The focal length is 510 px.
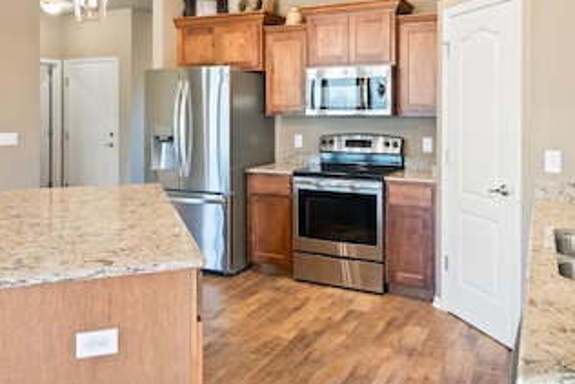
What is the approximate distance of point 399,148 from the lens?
4.20m

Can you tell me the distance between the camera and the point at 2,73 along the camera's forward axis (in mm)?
4822

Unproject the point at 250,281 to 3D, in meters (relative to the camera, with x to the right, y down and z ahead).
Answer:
(-0.30, 0.69, 4.25)

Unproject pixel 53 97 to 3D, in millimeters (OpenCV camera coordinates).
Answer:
(-3086, -1274, 6581)

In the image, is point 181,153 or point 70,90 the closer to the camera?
point 181,153

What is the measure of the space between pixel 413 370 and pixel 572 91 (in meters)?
1.68

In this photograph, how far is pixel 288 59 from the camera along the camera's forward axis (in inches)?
167

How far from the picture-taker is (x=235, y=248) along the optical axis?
438cm

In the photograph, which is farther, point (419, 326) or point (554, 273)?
point (419, 326)

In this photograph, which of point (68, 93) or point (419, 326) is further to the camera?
point (68, 93)

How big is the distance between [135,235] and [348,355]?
65.9 inches

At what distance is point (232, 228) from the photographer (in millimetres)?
4317

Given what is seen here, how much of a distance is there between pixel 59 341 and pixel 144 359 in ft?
0.85

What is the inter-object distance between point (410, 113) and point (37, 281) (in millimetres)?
3098

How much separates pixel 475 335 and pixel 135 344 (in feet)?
7.54

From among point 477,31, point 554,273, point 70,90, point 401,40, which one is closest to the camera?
point 554,273

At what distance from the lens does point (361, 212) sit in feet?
12.8

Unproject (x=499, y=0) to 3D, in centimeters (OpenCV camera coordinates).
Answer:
(124, -112, 281)

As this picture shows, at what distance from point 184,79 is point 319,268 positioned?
190cm

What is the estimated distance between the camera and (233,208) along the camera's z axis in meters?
4.31

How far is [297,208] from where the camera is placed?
4.12 metres

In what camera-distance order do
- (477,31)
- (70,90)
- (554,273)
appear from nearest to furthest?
(554,273) < (477,31) < (70,90)

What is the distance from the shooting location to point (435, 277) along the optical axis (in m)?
3.73
